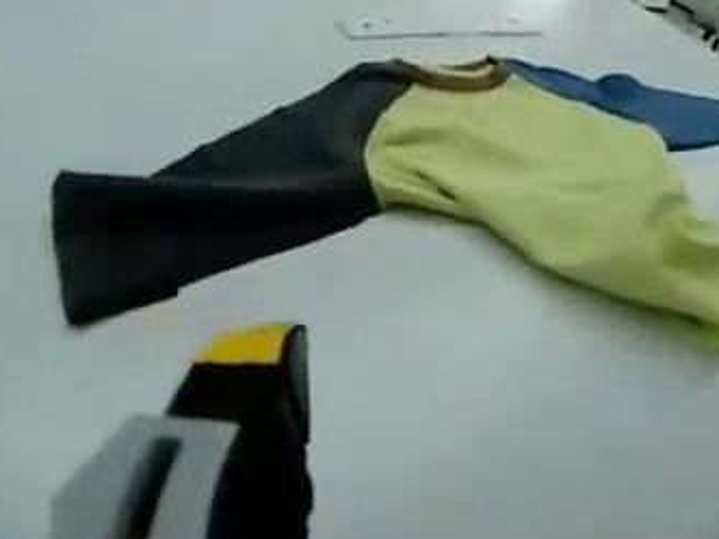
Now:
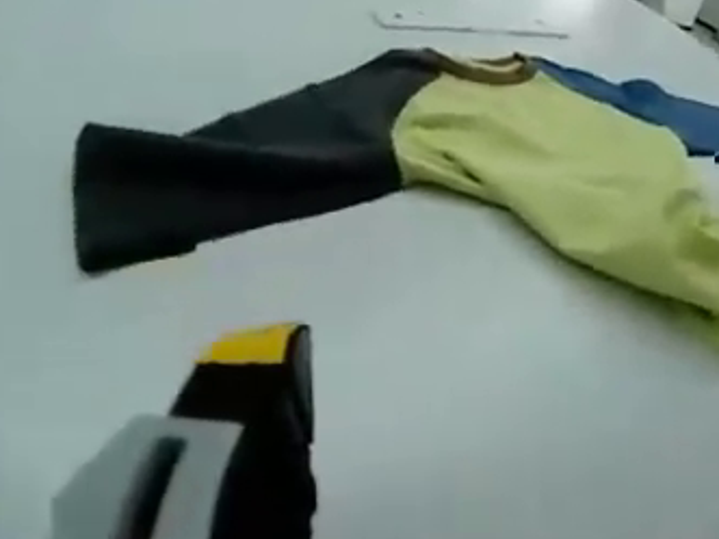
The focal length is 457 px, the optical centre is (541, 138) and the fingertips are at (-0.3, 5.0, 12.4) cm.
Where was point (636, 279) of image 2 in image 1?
[621, 291]
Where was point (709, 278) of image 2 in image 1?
[695, 284]
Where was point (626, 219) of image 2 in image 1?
[606, 227]
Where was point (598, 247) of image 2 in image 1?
[580, 260]
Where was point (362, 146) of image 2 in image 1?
[332, 171]
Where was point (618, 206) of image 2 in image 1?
[595, 212]
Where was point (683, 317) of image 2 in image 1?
[670, 325]
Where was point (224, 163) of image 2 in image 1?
[194, 202]
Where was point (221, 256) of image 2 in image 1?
[204, 298]
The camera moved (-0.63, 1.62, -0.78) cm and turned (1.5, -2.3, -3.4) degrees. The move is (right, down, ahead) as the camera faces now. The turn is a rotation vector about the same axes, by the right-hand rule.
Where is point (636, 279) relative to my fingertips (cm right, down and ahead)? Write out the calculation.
Same point in image 1: (621, 291)
Lens distortion: small
Without the rotation = (621, 291) rotated by (-1.5, 2.3, 3.4) degrees = (631, 311)
Parallax in y = 311 − 279 = 32 px
Pixels from centre = 311 − 138 = 173 px
Depth = (focal length × move down − pixels from centre × move ahead) / parallax = (457 × 1.62 − 173 × (-0.78)) / 32 = (740.34 − (-134.94)) / 32 = 875.28 / 32 = 27.4 cm
Right of the camera ≈ 6.0 cm
Down from the camera ≈ 8.9 cm
Offset = (right, down, depth) − fingertips = (6.0, 8.9, 27.4) − (-0.3, 5.0, 12.4) = (6.3, 3.9, 15.0) cm
Between the fingers? no
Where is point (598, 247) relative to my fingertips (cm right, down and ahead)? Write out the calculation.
Same point in image 1: (580, 260)
Lens distortion: small
Without the rotation = (580, 260) rotated by (-1.5, 2.3, 3.4) degrees = (591, 276)
Parallax in y = 276 − 247 = 29 px
Pixels from centre = 276 − 138 = 138 px
Depth = (focal length × move down − pixels from centre × move ahead) / parallax = (457 × 1.62 − 138 × (-0.78)) / 29 = (740.34 − (-107.64)) / 29 = 847.98 / 29 = 29.2 cm
Right of the camera ≈ 3.8 cm
Down from the camera ≈ 7.2 cm
Offset = (right, down, depth) − fingertips = (3.8, 7.2, 29.2) − (-0.3, 5.0, 12.4) = (4.1, 2.2, 16.8) cm
Between the fingers? no
